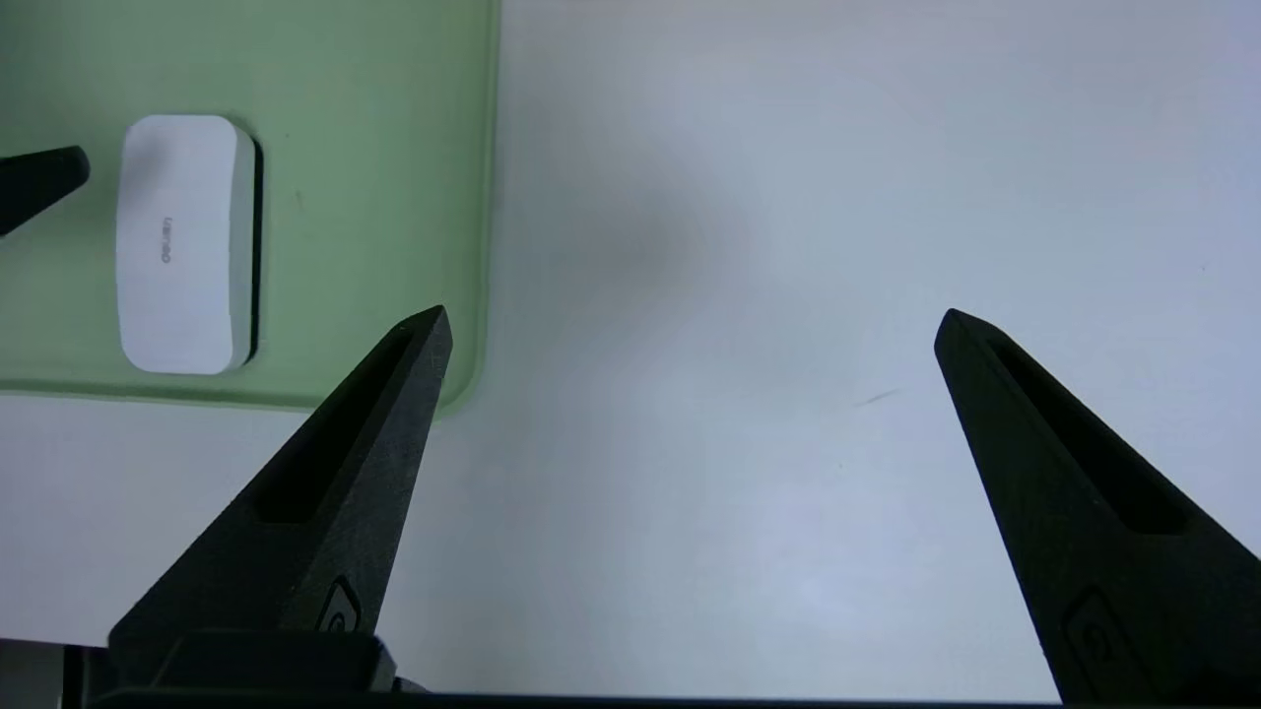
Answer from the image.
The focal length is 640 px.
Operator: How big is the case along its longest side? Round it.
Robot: 13 cm
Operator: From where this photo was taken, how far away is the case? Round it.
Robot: 31 cm
